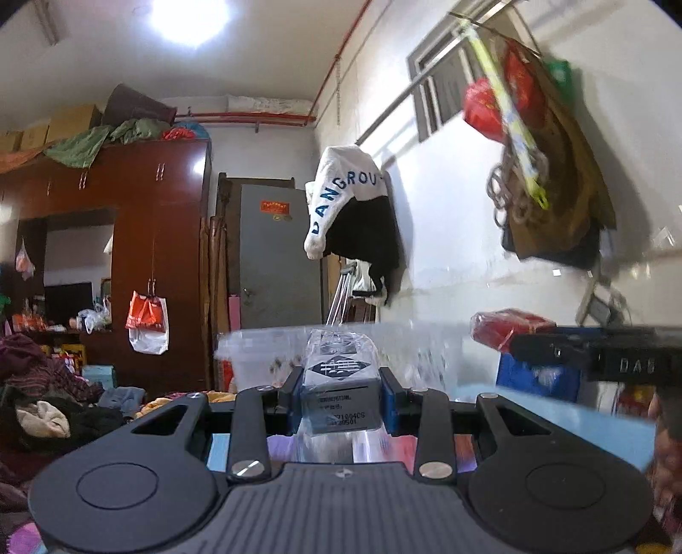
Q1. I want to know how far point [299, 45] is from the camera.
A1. 2063 millimeters

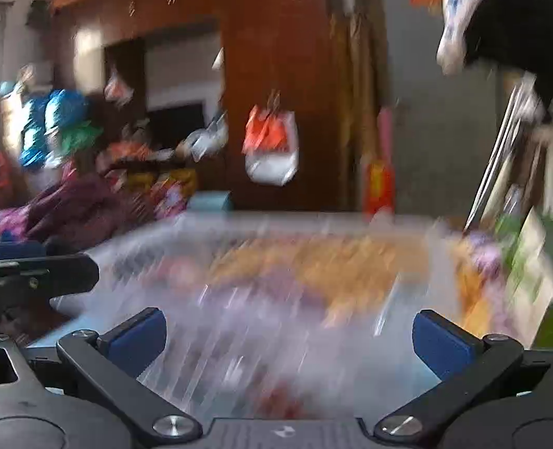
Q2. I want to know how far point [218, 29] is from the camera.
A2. 2754 millimeters

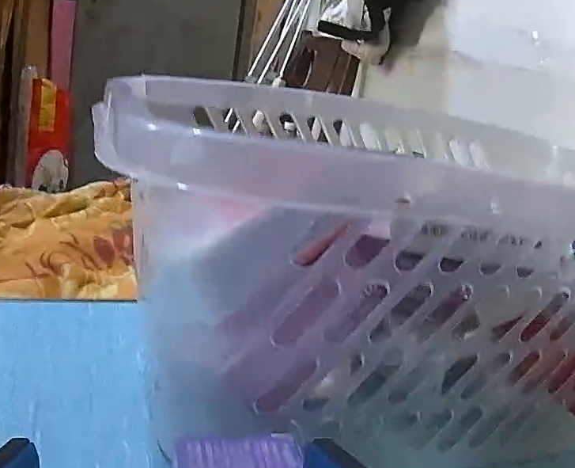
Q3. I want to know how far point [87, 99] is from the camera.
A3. 2522 millimeters

